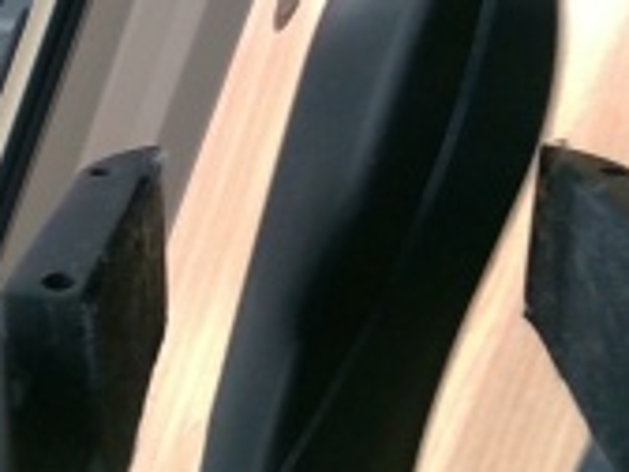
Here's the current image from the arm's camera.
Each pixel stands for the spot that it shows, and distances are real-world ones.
**Question:** What's the spatial distance between the point at (263, 159) and the point at (282, 88)? A rough figure will do.
**Answer:** 4 centimetres.

**Question:** How far from the camera would you say the point at (263, 159) is? A rough figure will do.
**Answer:** 44 centimetres.

**Question:** Which of the point at (394, 245) and the point at (533, 387) is the camera farther from?
**Answer:** The point at (533, 387).

**Question:** How far off is the point at (181, 245) from whoever took this picture? A rough figure will do.
**Answer:** 54 centimetres.

**Question:** Can you tell if the point at (43, 192) is more than 120 centimetres away from the camera? Answer yes or no.
**Answer:** Yes.

